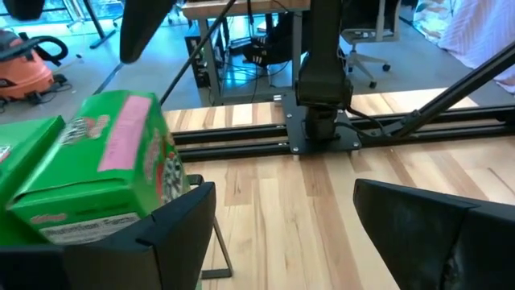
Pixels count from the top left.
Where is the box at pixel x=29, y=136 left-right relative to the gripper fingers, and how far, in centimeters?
11.6 cm left

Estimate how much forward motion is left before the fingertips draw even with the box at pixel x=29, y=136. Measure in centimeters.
Around 1.5 cm

